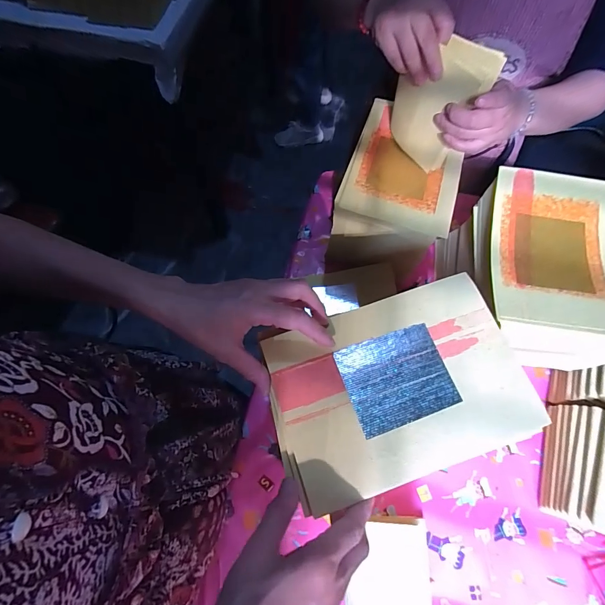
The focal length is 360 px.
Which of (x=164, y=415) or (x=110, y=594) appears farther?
(x=164, y=415)

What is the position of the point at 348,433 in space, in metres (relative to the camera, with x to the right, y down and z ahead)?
(0.041, 0.117, 0.323)

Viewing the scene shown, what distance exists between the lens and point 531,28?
522 millimetres

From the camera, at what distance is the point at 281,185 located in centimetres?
169.8

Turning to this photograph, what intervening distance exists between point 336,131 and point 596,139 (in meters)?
1.07

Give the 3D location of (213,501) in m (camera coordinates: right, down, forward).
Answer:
(-0.103, 0.231, 0.417)

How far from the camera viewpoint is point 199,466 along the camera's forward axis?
1.340 ft

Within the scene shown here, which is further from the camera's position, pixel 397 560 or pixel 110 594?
pixel 397 560

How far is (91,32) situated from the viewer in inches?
33.54

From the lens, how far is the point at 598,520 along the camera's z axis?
45.8 centimetres

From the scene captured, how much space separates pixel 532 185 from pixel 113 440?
0.55 metres

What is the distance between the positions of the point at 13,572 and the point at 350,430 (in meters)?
0.24

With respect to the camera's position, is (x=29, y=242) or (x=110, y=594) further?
(x=29, y=242)

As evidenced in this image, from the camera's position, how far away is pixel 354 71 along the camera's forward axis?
1529 millimetres

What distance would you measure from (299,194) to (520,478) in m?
1.38

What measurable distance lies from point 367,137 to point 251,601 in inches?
23.03

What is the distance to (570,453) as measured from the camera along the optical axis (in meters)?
0.52

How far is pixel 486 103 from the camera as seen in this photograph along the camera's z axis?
1.305 feet

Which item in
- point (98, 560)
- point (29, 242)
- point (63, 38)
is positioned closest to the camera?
point (98, 560)

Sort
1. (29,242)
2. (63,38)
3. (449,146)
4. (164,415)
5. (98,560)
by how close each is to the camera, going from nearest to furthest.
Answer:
(98,560) → (29,242) → (164,415) → (449,146) → (63,38)

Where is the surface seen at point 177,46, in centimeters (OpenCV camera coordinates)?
(-35.5, -73.1, 102.8)

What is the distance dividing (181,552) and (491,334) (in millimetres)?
386

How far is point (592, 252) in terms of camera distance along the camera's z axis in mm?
454
